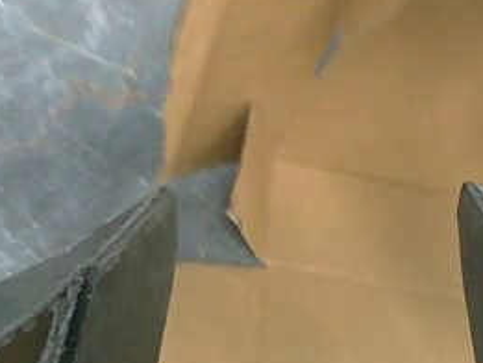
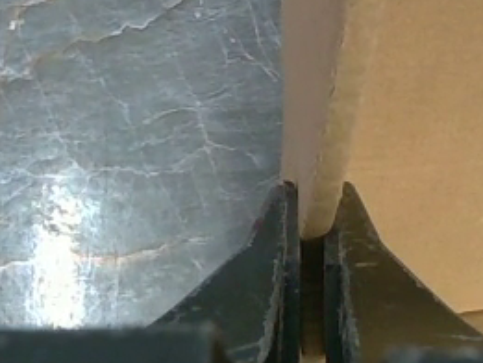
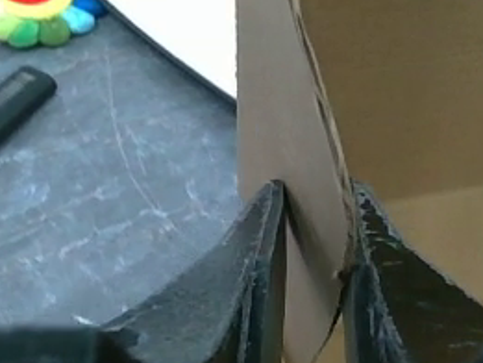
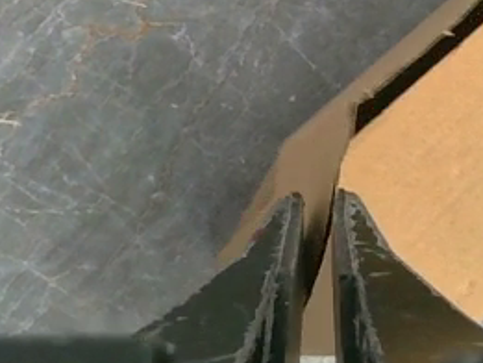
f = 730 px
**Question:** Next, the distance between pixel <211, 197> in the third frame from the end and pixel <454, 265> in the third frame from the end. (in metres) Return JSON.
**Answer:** {"result_m": 0.083}

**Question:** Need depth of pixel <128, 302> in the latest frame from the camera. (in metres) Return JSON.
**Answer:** {"result_m": 0.354}

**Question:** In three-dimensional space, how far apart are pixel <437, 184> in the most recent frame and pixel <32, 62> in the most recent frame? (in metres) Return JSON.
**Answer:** {"result_m": 0.242}

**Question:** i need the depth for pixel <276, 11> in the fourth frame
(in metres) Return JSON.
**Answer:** {"result_m": 0.398}

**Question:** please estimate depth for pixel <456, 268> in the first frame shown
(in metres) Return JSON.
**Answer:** {"result_m": 0.381}

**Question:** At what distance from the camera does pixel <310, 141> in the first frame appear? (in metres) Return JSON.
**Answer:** {"result_m": 0.364}

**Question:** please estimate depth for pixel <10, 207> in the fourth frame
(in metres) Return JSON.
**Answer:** {"result_m": 0.355}

